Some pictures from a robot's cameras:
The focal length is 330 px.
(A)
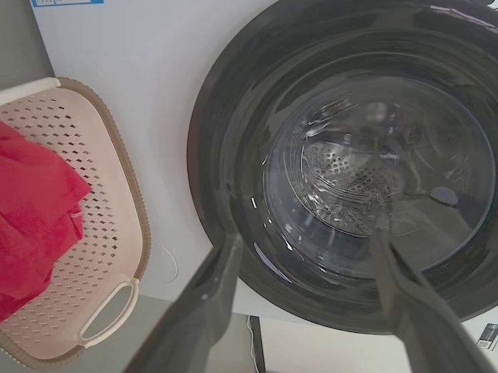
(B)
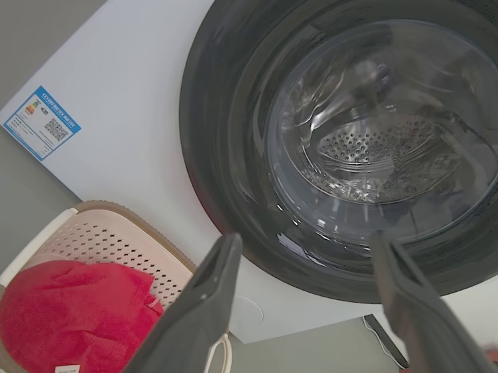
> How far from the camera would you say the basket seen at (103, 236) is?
It's roughly 0.529 metres from the lens.
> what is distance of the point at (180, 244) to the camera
It's about 0.617 metres away.
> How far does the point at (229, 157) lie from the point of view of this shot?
Approximately 0.473 metres.
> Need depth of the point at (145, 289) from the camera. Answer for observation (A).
Approximately 0.740 metres.
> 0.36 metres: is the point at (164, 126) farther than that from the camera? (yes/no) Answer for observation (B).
Yes.
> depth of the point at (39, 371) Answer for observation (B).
0.413 metres or so.
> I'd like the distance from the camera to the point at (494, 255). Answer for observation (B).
It's roughly 0.416 metres from the lens.
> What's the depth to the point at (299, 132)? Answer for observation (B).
0.479 metres or so.
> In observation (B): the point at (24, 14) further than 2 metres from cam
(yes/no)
No.
